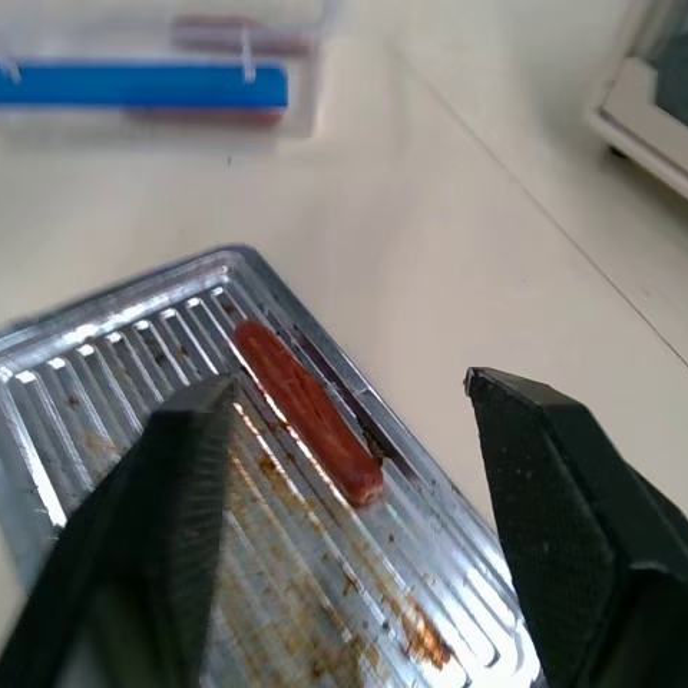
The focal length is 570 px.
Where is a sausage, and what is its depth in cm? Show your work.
Pixel: (306, 409)
Edge pixels: (243, 322), (377, 496)
Size in pixels = sqrt((377 - 243)^2 + (496 - 322)^2) = 220 px
Actual size: about 8.9 cm
Depth = focal length * actual size / size in pixels = 570 * 8.9 / 220 = 23.1 cm
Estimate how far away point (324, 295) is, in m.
0.256
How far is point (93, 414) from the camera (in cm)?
21.4
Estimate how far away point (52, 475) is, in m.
0.198
